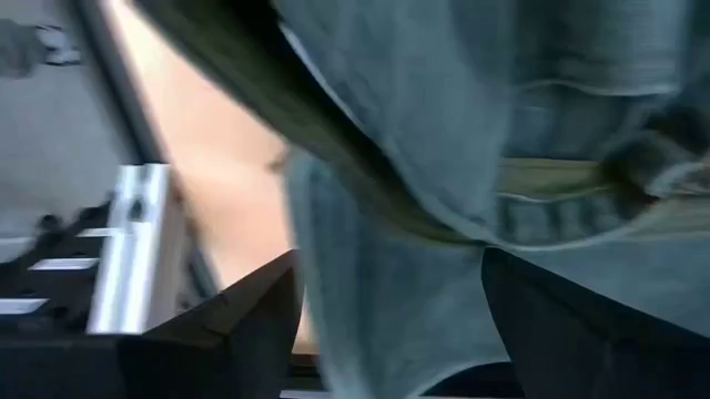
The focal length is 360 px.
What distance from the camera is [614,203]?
120 mm

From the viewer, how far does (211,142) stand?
138 mm

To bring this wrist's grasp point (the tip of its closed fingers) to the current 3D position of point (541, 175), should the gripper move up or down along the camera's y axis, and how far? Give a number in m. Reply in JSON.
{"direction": "up", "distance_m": 0.028}

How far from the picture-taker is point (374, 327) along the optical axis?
0.463 ft

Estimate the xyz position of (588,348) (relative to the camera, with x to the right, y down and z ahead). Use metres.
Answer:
(0.041, 0.026, 0.062)

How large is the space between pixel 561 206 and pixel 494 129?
0.138 ft

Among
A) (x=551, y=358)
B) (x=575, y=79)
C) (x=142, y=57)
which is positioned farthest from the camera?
(x=142, y=57)

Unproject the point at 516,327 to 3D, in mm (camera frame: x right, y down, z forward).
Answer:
(39, 30, 85)

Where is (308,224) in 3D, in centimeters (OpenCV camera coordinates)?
(-1.5, 0.7, 11.5)

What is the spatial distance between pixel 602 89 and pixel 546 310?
6.7 centimetres

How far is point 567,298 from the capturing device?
0.071 metres

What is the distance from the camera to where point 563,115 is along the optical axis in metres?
0.110

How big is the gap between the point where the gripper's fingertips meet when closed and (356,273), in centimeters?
2.3

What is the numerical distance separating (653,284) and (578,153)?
0.234 feet

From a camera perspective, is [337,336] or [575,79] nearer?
[575,79]

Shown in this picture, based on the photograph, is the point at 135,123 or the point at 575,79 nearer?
the point at 575,79

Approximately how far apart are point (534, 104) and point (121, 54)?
0.461ft

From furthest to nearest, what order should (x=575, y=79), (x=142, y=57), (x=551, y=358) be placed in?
(x=142, y=57)
(x=575, y=79)
(x=551, y=358)

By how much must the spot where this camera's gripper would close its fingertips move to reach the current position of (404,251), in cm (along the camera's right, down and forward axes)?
(0.7, -0.1, 2.1)

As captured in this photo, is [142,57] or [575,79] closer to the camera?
[575,79]

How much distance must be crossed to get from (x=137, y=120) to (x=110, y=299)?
6.8cm

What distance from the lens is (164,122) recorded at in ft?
0.448

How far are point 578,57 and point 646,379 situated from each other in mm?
84

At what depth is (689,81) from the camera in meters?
0.101

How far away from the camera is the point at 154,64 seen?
0.411 ft

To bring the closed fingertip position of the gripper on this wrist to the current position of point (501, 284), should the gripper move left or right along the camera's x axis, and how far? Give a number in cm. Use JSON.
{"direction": "right", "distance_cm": 2.7}

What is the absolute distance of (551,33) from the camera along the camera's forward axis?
0.098 meters
